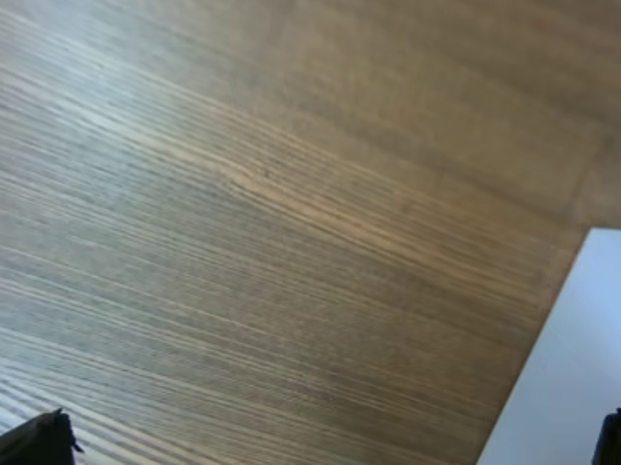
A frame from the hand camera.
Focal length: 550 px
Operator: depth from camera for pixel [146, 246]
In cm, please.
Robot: Approximately 25.8 centimeters
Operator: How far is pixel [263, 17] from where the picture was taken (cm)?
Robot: Approximately 25.6 centimeters
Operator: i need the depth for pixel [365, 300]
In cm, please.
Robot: Approximately 26.2 centimeters
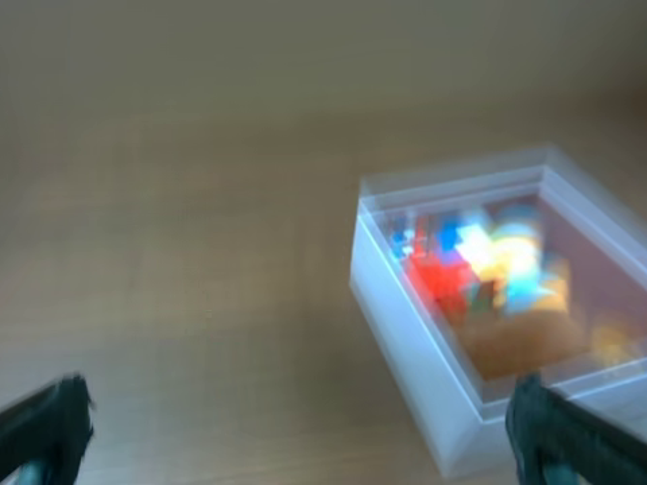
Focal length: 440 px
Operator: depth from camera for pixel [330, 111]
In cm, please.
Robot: Approximately 65.6 centimeters
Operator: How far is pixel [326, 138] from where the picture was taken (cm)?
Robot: Approximately 60.2 centimeters
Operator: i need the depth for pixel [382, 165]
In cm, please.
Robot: Approximately 56.3 centimeters
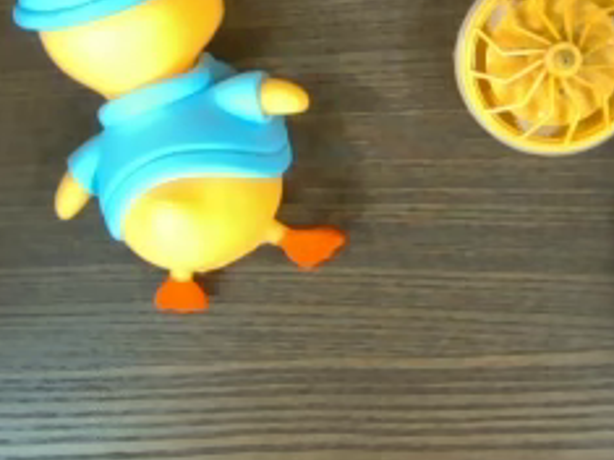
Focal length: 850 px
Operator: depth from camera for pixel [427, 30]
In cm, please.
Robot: Approximately 25.0 centimeters
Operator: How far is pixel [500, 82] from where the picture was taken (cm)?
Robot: Approximately 22.6 centimeters
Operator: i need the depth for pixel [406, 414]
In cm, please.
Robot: Approximately 27.3 centimeters
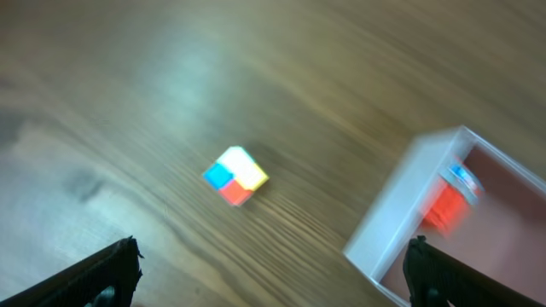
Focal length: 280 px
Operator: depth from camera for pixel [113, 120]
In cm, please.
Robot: Approximately 36.1 centimeters
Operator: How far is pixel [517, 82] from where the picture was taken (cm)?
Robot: Approximately 39.6 centimeters
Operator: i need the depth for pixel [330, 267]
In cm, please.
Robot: Approximately 36.5 centimeters
